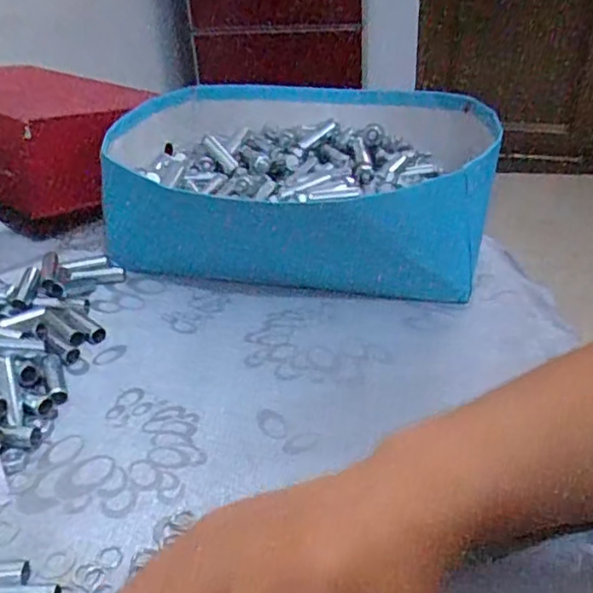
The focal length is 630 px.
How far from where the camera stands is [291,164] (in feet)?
1.654

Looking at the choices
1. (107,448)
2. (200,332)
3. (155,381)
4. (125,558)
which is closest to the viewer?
(125,558)

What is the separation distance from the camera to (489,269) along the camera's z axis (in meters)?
0.484

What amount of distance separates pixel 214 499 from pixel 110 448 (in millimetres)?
71

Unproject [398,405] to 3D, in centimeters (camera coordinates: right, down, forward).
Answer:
(5.8, 6.2, 35.5)

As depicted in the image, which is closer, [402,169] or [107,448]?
[107,448]

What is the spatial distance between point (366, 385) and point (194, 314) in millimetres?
140

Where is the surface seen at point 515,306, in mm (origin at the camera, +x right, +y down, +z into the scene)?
(154, 7, 437)

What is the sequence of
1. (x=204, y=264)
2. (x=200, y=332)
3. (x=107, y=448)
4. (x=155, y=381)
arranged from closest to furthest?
(x=107, y=448) < (x=155, y=381) < (x=200, y=332) < (x=204, y=264)

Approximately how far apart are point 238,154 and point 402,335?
0.219 metres

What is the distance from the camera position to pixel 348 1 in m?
0.465

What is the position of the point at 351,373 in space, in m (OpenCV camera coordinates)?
(0.034, 0.047, 0.383)

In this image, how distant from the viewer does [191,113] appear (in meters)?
0.589

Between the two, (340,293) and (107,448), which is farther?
(340,293)

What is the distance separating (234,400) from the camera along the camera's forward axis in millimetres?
368

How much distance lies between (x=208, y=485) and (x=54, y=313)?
19.2cm

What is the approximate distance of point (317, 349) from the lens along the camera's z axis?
402 mm

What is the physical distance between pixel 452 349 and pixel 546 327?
0.231 feet

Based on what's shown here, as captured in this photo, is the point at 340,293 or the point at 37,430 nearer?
the point at 37,430

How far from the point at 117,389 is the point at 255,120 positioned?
314 mm

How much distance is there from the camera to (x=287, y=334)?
41.7cm

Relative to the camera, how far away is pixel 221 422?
35.2 cm

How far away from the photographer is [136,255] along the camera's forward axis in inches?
19.00
